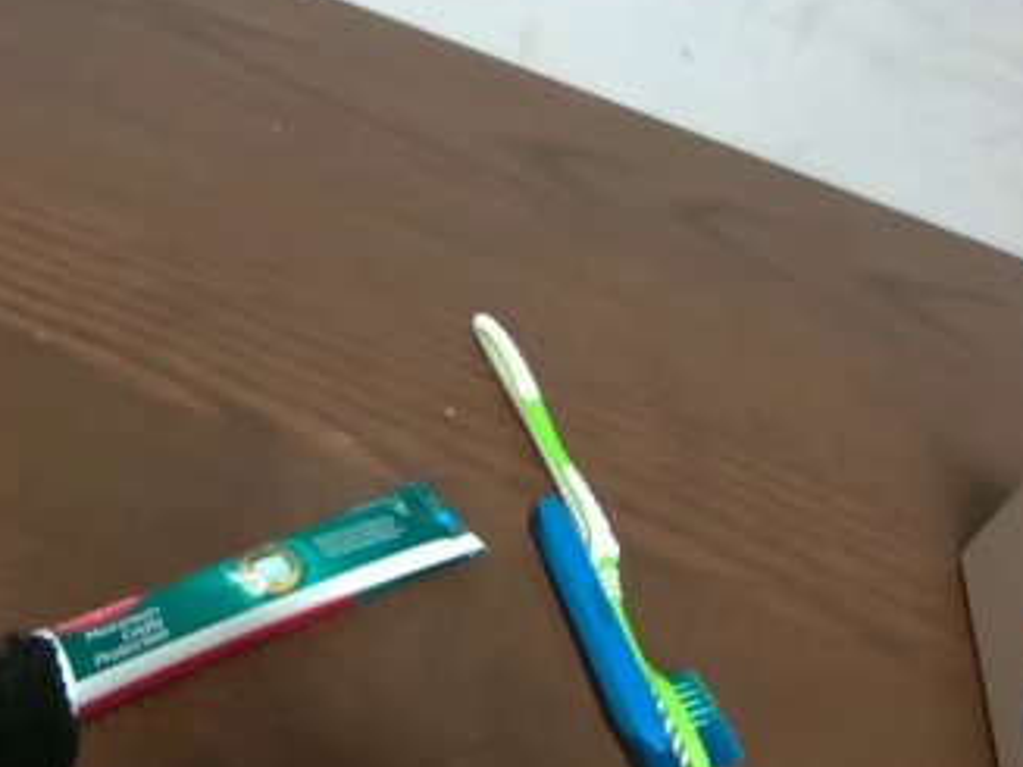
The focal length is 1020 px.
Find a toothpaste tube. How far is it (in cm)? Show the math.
Location: (258, 596)
Opposite edges: (247, 555), (278, 633)
Span in the image = √((278 - 247)² + (633 - 555)²) = 84 px
Actual span ≈ 2.1 cm
Depth = focal length × actual span / span in the image = 1020 × 2.1 / 84 = 25.5 cm
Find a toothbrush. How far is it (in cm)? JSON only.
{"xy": [696, 727], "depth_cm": 27.4}
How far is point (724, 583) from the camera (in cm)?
33.4
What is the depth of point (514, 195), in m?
0.483
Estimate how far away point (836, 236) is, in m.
0.561
